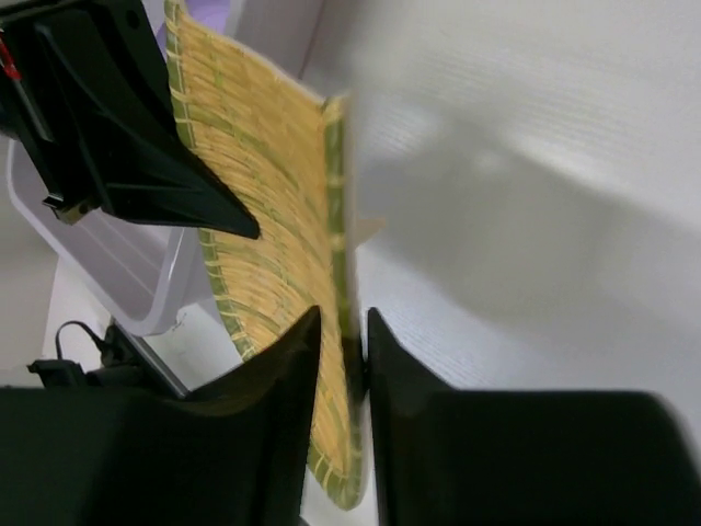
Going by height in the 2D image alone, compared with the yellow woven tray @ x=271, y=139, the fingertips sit lower.
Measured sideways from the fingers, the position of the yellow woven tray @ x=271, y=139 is 3.0 centimetres left.
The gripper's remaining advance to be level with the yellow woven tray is 6.3 centimetres.
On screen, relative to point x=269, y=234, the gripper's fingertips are lower.
